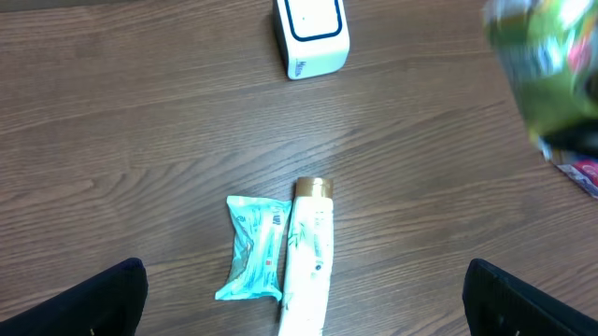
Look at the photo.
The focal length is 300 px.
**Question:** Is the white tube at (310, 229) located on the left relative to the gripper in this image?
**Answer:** no

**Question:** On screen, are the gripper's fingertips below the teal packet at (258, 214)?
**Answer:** yes

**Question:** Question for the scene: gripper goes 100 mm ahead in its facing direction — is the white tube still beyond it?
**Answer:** yes

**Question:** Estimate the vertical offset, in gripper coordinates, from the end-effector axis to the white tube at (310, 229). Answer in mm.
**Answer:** 156 mm down

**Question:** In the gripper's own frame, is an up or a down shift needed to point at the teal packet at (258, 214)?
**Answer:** down

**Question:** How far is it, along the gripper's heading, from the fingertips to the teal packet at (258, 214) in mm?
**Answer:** 246 mm

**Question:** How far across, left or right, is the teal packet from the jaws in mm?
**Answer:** 53 mm to the left

